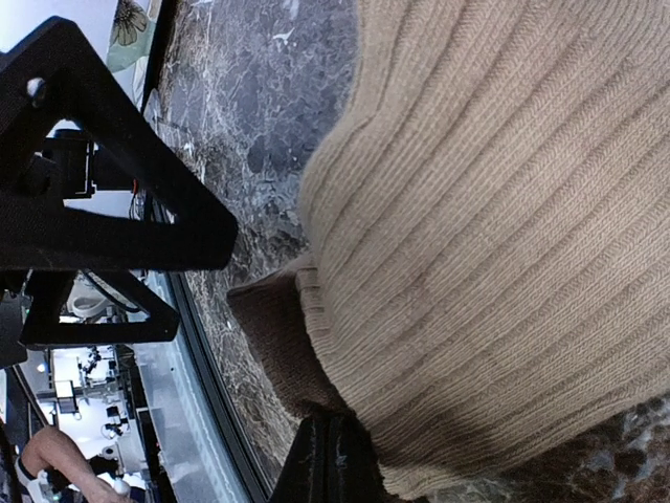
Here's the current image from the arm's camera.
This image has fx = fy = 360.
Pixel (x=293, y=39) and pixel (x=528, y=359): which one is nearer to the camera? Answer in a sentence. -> Of pixel (x=293, y=39) and pixel (x=528, y=359), nearest the camera position is pixel (x=528, y=359).
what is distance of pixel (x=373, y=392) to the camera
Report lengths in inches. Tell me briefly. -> The camera is separated from pixel (x=373, y=392) by 3.0 inches.
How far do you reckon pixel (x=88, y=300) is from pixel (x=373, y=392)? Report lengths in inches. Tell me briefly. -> The 3D distance between pixel (x=88, y=300) and pixel (x=373, y=392) comes to 27.7 inches.
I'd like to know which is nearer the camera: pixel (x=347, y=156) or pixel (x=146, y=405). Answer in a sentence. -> Checking pixel (x=347, y=156) against pixel (x=146, y=405), the one with less depth is pixel (x=347, y=156).
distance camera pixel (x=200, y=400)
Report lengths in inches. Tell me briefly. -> The photo places pixel (x=200, y=400) at a depth of 9.5 inches.
